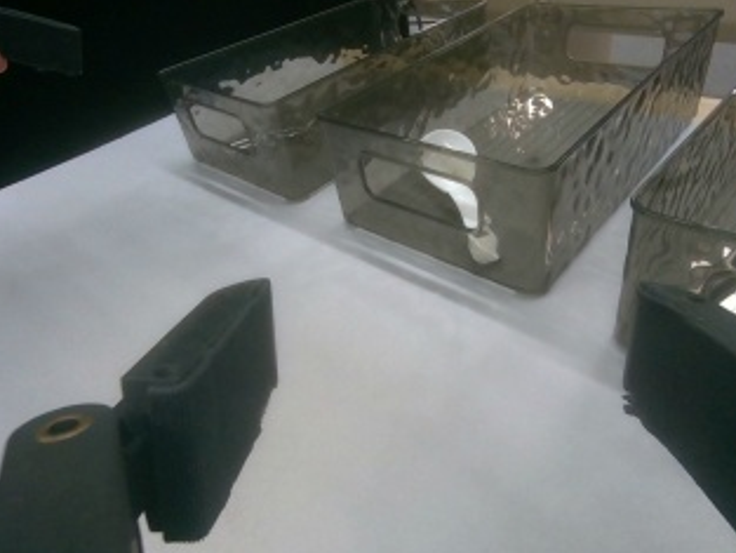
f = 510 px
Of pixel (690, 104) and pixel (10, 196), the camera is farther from pixel (10, 196).
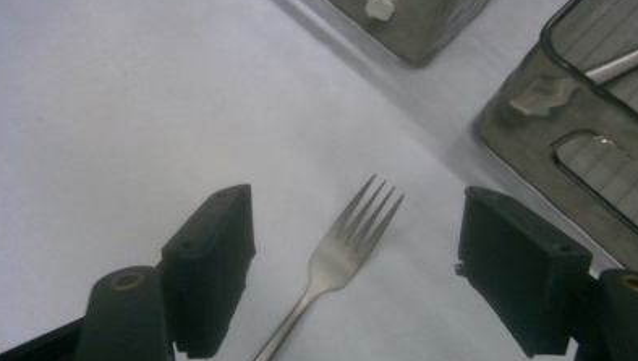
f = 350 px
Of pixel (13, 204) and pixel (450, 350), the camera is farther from pixel (13, 204).
